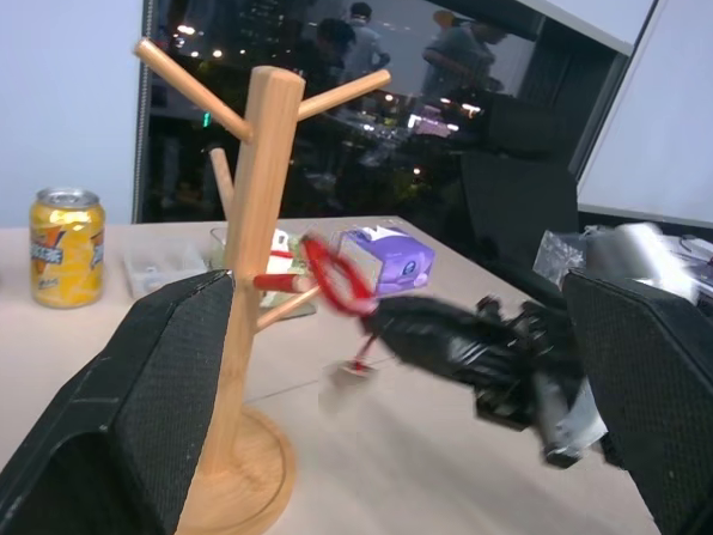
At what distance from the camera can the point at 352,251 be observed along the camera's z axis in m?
0.750

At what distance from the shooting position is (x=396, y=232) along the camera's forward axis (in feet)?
2.571

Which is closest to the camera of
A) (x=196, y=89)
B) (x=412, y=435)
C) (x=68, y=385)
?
(x=68, y=385)

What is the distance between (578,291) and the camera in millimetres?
100

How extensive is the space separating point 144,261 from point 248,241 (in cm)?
38.2

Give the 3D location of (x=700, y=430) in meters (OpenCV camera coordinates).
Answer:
(0.046, 0.022, 0.062)

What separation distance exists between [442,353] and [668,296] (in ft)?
0.537

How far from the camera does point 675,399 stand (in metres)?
0.067

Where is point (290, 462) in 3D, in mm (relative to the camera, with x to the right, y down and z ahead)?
(-52, 153, 370)

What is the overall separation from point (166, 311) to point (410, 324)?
17.9cm

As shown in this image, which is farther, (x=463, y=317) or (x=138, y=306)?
(x=463, y=317)

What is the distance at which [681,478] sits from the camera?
0.218 ft

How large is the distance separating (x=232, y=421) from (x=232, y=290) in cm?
26.0

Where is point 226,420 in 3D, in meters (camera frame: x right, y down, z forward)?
(-0.091, 0.108, 0.332)

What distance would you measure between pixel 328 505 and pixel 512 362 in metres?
0.202

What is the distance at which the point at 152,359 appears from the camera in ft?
0.214

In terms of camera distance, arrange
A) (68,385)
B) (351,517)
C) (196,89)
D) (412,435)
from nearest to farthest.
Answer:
(68,385), (196,89), (351,517), (412,435)

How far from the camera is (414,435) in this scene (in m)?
0.445

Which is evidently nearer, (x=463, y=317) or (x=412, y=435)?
(x=463, y=317)

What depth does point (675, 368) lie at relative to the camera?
0.067 meters

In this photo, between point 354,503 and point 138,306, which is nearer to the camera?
point 138,306

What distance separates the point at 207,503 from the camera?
0.326 metres
